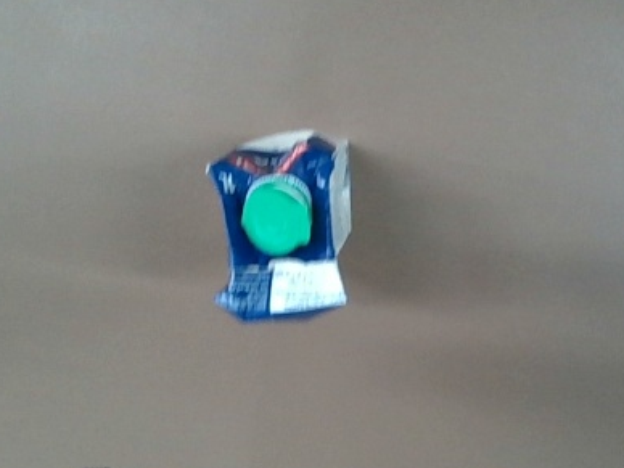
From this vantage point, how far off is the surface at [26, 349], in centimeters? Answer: 52.2
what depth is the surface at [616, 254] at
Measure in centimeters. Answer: 47.0
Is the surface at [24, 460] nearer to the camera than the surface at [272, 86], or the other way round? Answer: surface at [272, 86]
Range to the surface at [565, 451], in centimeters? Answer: 50.5
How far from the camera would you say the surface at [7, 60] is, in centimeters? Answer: 47.6
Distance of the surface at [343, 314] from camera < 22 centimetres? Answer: No.
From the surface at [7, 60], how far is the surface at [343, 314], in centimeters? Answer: 31.7
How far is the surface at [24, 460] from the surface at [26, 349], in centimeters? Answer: 10.4
